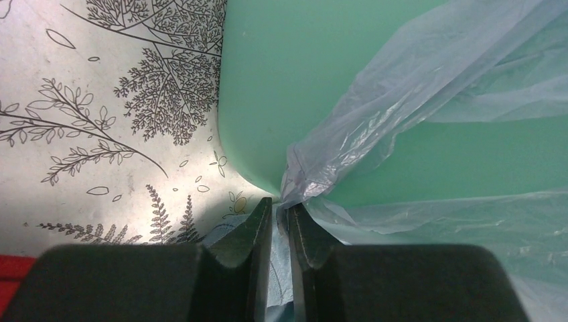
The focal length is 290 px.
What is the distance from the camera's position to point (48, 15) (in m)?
0.094

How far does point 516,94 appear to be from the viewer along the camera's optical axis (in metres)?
0.130

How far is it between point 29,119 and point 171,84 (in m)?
0.057

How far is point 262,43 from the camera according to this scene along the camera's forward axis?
152 millimetres

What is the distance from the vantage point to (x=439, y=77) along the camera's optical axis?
13.3cm

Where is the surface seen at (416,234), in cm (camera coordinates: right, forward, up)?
(7.2, 15.8, -3.9)

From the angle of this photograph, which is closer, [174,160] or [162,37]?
[162,37]

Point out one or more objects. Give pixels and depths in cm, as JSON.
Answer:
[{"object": "bag", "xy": [415, 87], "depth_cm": 13.5}]

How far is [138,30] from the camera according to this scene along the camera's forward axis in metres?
0.118

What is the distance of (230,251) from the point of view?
0.077 metres

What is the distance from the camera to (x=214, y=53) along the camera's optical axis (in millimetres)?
153

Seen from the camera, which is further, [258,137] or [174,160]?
[258,137]

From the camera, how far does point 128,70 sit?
0.119m

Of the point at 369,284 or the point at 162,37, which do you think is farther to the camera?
the point at 162,37

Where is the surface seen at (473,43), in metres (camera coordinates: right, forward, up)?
(0.086, 0.129, 0.055)

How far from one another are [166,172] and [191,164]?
1.5 centimetres

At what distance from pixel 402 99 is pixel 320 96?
0.040 m

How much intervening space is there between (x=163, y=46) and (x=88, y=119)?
45 millimetres
